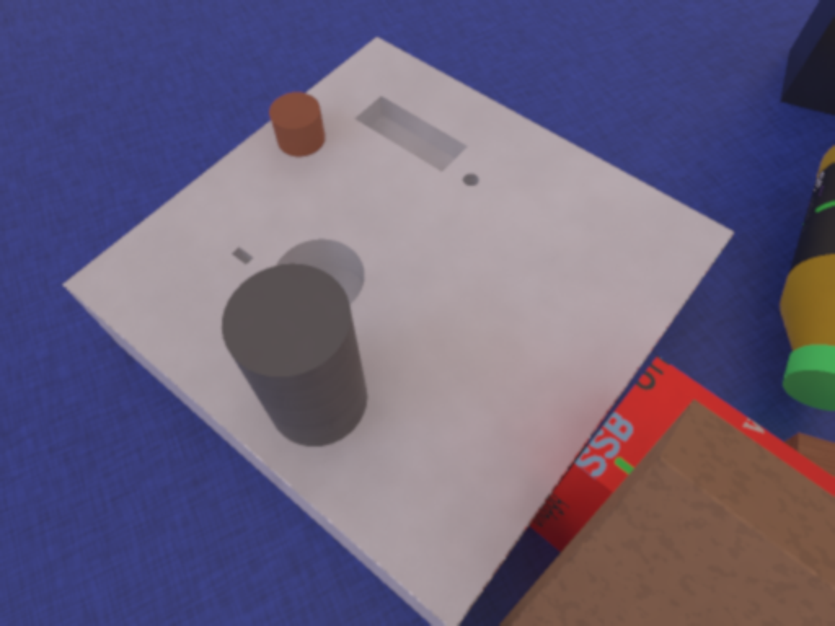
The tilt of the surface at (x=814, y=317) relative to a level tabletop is 57°.
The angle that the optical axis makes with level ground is 61°.
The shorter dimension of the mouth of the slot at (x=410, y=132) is 2 centimeters.
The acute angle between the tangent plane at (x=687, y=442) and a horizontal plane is 30°.
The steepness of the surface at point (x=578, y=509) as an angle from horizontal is 90°.
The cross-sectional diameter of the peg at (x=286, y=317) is 4 centimeters.
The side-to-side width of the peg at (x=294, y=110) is 2 centimeters.
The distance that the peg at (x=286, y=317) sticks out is 6 centimeters.
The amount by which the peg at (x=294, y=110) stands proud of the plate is 2 centimeters.
